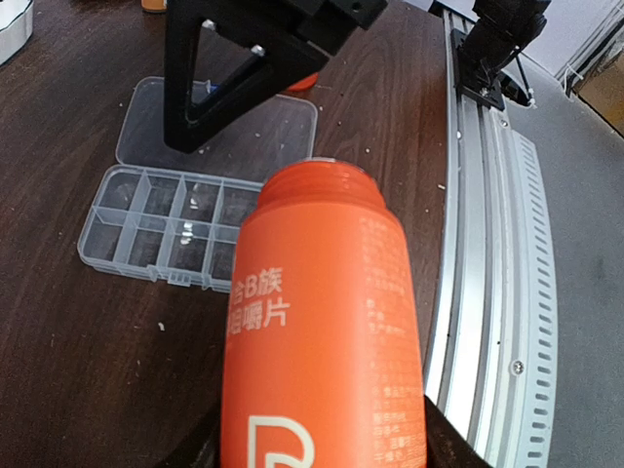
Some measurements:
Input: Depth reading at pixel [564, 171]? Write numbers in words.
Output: Thirty-three centimetres
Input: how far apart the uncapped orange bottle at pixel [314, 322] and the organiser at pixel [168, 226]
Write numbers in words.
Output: Fourteen centimetres
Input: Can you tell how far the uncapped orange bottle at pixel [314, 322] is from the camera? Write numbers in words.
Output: Six centimetres
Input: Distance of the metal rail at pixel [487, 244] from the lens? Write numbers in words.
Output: Twenty-four centimetres
